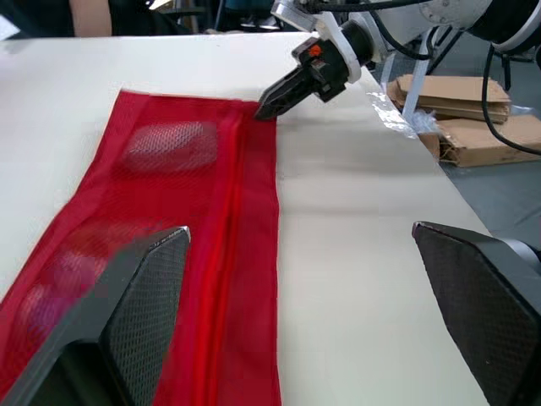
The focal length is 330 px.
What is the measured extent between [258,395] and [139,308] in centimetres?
13.3

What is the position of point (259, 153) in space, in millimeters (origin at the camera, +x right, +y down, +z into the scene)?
(-12, -50, 321)

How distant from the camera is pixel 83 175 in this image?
29.4 cm

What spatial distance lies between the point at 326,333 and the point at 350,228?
3.54 inches

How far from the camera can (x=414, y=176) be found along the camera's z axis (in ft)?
1.02

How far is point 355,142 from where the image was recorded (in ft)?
1.14

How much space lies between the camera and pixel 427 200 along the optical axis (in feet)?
0.95

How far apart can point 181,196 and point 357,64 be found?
0.678ft

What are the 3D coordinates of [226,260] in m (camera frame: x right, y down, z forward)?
(-0.032, 0.038, 0.229)

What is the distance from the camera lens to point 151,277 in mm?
74

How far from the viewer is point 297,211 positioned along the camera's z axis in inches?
10.70

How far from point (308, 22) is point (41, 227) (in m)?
0.28

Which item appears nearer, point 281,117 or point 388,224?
point 388,224

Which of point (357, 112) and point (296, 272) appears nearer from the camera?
point (296, 272)

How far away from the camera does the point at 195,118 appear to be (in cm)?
34.1

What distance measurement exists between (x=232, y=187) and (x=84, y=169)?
5.59 inches

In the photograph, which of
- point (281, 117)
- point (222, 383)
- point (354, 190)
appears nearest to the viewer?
point (222, 383)

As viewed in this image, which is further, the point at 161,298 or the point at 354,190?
the point at 354,190

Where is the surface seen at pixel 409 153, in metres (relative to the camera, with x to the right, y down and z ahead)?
(0.139, -0.053, 0.337)

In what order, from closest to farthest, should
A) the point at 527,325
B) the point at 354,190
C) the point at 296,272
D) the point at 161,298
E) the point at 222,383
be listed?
the point at 527,325 < the point at 161,298 < the point at 222,383 < the point at 296,272 < the point at 354,190

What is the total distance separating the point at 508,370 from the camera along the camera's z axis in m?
0.06

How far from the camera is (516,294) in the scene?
61mm
